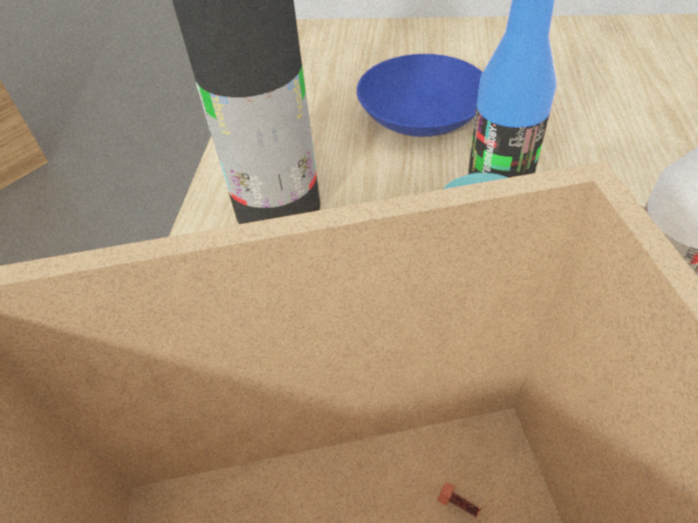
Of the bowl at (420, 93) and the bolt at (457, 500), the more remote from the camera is the bowl.
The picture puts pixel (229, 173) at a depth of 0.497 meters.
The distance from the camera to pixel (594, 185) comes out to 0.247 meters.
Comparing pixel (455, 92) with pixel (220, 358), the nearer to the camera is pixel (220, 358).
